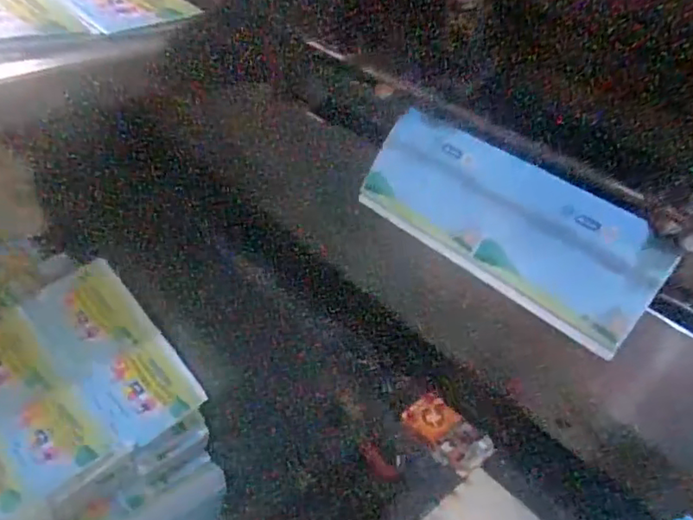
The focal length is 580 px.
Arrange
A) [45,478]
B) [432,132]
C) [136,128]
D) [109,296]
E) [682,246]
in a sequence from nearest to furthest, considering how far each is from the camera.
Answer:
[682,246]
[432,132]
[45,478]
[136,128]
[109,296]

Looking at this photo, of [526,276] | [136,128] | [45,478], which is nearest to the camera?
[526,276]

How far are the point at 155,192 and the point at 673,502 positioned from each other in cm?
75.9

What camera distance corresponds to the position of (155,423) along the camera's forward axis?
85.2cm

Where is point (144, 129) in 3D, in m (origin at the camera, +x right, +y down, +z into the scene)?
(-0.298, -0.193, 0.853)

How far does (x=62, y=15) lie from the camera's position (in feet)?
1.854

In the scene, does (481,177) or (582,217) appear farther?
(481,177)

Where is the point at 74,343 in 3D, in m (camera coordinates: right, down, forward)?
(-0.418, 0.128, 0.889)

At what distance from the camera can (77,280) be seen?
0.967m

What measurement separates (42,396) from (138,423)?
13.7 cm

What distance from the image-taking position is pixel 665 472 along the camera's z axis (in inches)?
20.89

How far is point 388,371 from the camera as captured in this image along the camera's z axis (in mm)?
708

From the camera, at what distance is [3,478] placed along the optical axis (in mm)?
760

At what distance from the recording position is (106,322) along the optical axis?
3.061ft

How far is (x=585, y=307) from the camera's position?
0.505m

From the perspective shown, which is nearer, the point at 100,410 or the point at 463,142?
the point at 463,142

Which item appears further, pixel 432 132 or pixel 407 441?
pixel 407 441

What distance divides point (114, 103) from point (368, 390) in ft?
1.860

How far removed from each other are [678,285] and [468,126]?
0.240 metres

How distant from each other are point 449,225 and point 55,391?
24.30 inches

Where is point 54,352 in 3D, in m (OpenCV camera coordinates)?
(-0.438, 0.139, 0.865)

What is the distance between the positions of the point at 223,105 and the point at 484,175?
379 mm

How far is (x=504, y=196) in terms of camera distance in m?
0.557
